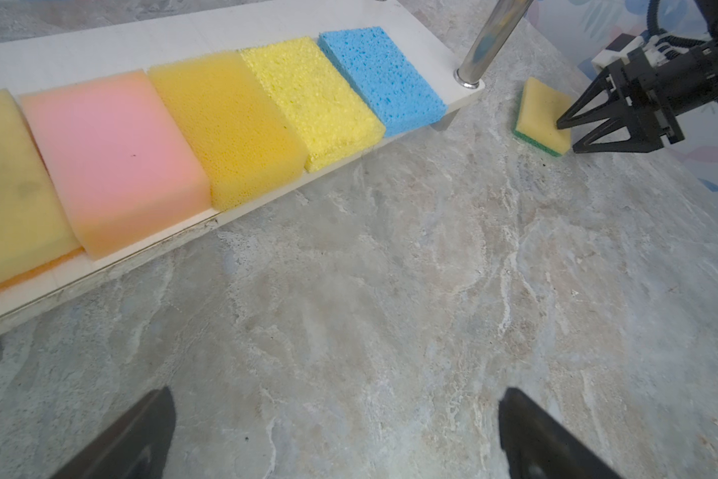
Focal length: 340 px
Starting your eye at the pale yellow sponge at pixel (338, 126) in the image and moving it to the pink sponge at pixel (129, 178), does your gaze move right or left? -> Left
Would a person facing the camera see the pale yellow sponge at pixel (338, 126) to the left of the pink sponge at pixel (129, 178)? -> Yes
